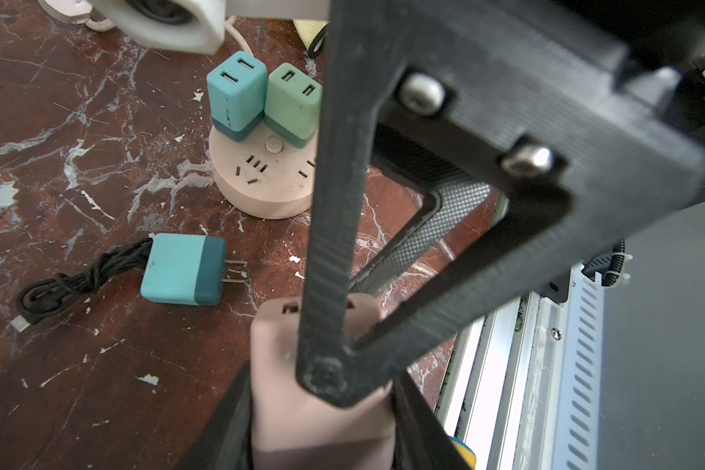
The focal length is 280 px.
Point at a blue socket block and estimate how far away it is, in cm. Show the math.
Position in the image: (238, 79)
Edges: (209, 99), (265, 93)
Apparent span = sqrt((265 - 209)^2 + (99 - 93)^2) = 56 px
Actual span: about 4.1 cm
Distance = focal length * actual span / apparent span = 280 * 4.1 / 56 = 20.5 cm
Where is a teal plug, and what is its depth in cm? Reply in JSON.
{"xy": [293, 91], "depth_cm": 20.1}
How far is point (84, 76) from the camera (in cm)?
24.6
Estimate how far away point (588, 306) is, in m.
0.284
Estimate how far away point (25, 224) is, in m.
0.190
